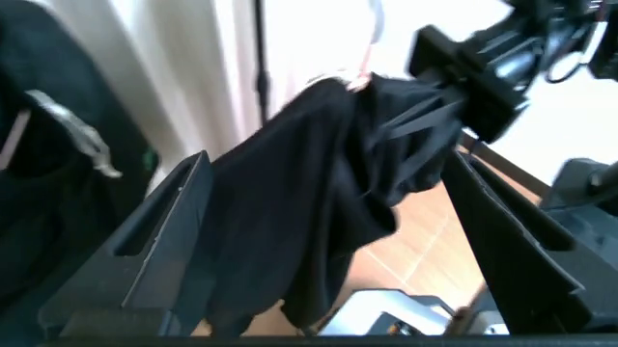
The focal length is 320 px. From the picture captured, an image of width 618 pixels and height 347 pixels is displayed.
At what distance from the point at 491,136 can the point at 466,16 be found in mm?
1421

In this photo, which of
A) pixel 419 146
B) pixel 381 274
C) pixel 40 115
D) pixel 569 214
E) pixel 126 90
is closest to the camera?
pixel 419 146

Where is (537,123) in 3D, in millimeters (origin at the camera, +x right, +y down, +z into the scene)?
(1040, -224, 1385)

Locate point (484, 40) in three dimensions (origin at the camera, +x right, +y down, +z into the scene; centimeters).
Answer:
(14.3, -10.8, 24.8)

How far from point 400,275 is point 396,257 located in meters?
0.075

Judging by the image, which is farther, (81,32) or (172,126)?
(172,126)

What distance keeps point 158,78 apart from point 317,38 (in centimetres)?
53.4

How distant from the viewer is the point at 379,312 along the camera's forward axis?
0.996 meters

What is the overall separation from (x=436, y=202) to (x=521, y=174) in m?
0.478

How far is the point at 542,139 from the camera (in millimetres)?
1406

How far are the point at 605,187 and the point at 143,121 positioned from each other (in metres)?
0.911

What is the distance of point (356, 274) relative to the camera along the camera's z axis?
1318 mm

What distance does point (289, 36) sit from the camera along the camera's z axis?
3.077ft

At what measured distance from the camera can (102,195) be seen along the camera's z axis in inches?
19.46

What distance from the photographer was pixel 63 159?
14.39 inches

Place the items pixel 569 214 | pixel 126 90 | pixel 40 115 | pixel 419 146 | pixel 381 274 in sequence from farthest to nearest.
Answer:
1. pixel 381 274
2. pixel 126 90
3. pixel 569 214
4. pixel 40 115
5. pixel 419 146

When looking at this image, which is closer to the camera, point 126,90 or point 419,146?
point 419,146

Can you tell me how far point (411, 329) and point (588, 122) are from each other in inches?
43.09

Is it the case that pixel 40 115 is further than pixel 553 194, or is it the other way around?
pixel 553 194

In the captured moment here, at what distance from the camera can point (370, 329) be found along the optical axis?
3.138 ft

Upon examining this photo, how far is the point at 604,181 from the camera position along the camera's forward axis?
0.470 metres

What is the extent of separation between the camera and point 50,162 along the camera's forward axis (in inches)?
14.68

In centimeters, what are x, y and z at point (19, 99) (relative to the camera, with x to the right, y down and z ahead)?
(-34.0, -8.8, 36.7)
